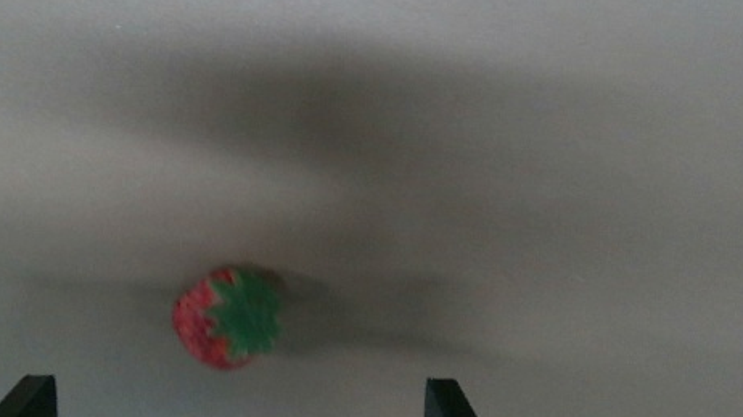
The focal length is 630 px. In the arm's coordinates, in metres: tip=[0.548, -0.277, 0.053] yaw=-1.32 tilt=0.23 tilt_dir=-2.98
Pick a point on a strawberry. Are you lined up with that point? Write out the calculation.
Strawberry: at (224, 317)
Spot straight below the gripper: (252, 301)
Error right in the picture ≈ -0.009 m
Error up in the picture ≈ -0.003 m
Picture right, in the arm's axes = (cos(yaw), sin(yaw)) = (cos(-1.32), sin(-1.32)) = (0.248, -0.969)
Picture up, in the arm's axes = (-sin(yaw), cos(yaw)) = (0.969, 0.248)
Move = error right × picture right + error up × picture up = -0.009 × (0.248, -0.969) + (-0.003) × (0.969, 0.248) = (-0.005, 0.008) m
Target = tip + move = (0.548, -0.277) + (-0.005, 0.008) = (0.543, -0.269) m
Distance to move = √((-0.005)² + 0.008²) = 0.009 m
Lined up (within 0.02 m)? 0.009 < 0.02, so yes
